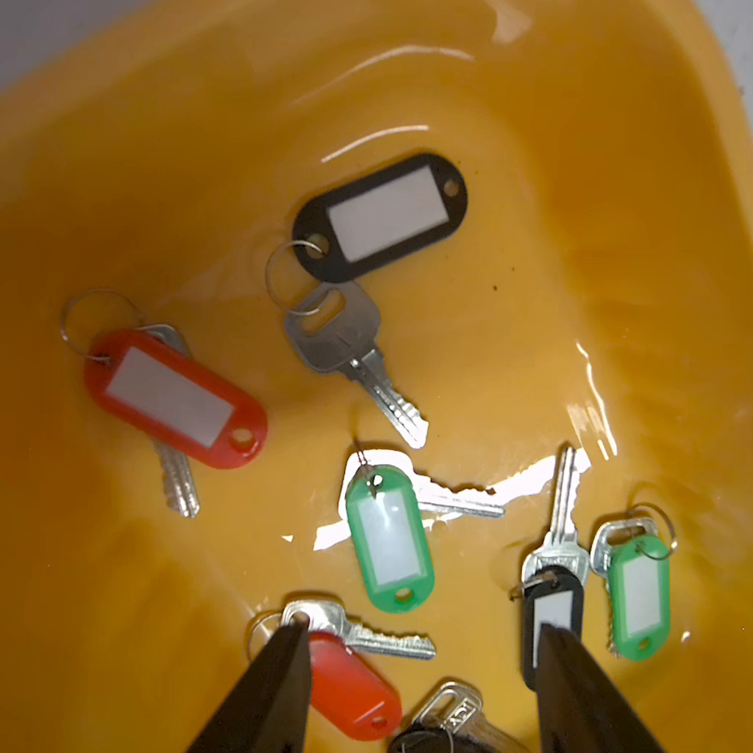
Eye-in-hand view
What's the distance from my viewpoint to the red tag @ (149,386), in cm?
Measured from the camera, the red tag @ (149,386) is 13.0 cm away.
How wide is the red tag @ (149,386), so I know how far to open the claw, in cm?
The red tag @ (149,386) has a width of 2.2 cm.
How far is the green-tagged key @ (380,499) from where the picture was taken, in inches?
The depth of the green-tagged key @ (380,499) is 5.8 in.
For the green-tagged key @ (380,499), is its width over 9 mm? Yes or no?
yes
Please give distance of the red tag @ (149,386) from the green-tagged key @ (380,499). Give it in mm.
The segment joining the red tag @ (149,386) and the green-tagged key @ (380,499) has a length of 70 mm.
